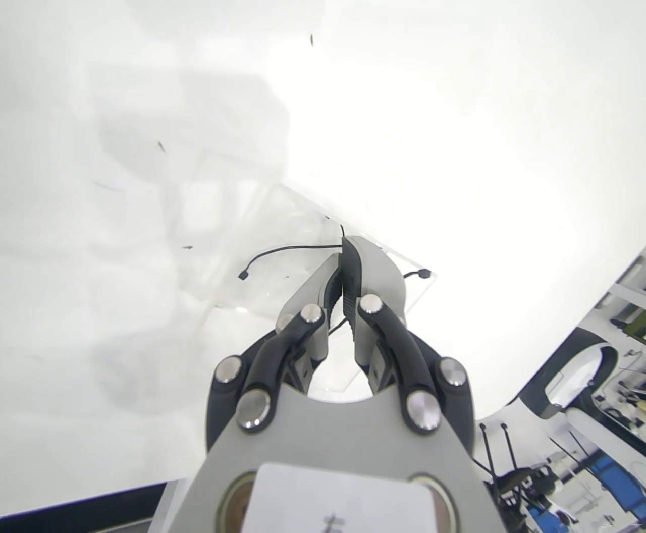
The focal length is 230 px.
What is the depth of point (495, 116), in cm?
13.4
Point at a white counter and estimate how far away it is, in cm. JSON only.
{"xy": [125, 328], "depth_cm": 12.4}
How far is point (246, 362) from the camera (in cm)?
7.4
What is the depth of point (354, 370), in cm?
20.2
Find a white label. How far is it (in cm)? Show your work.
Pixel: (343, 498)
Opposite edges: (250, 498), (434, 498)
Apparent span = 434 - 250 = 184 px
Real span ~ 3.9 cm
Distance from the camera = focal length * real span / apparent span = 230 * 3.9 / 184 = 4.9 cm
